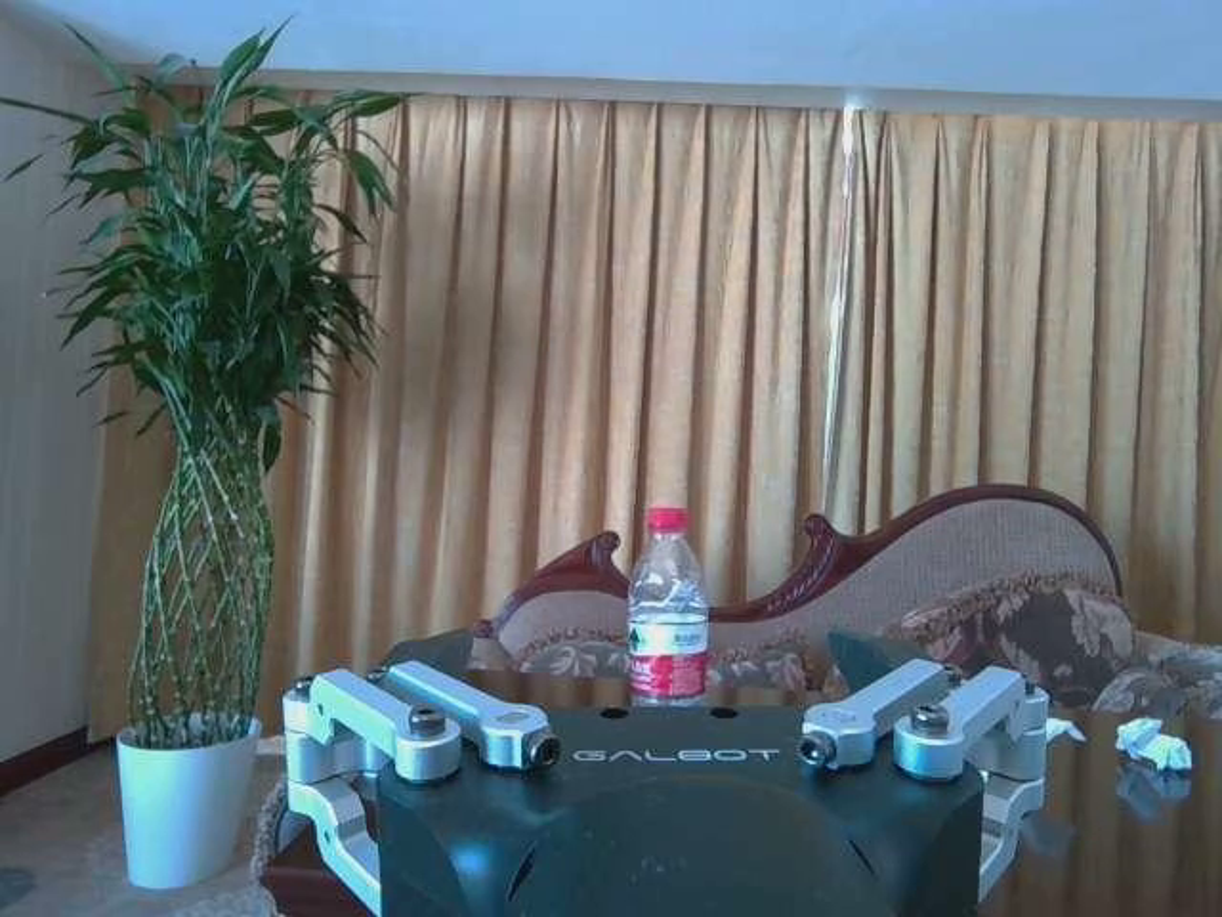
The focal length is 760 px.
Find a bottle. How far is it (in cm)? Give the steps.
Position in the image: (665, 612)
Opposite edges: (629, 605), (709, 605)
Size in pixels = 709 - 629 = 80 px
Actual size: about 6.4 cm
Distance = focal length * actual size / size in pixels = 760 * 6.4 / 80 = 60.8 cm
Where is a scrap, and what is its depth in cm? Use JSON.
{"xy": [1150, 742], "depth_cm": 66.3}
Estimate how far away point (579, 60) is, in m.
2.277
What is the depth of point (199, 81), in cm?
255.4
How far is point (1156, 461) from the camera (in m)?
2.568
